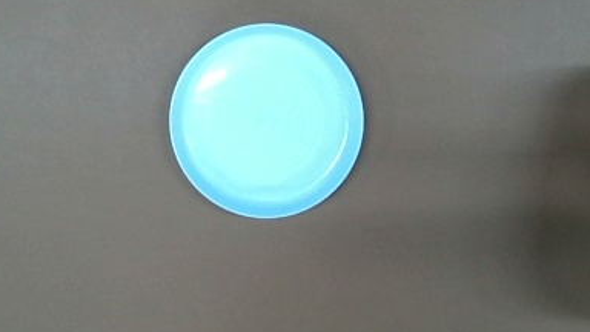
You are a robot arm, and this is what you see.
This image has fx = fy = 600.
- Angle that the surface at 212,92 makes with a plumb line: 82°
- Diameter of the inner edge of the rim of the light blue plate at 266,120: 17.3 centimetres
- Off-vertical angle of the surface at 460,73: 90°
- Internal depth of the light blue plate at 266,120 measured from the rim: 1.2 centimetres
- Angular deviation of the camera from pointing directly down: 7°
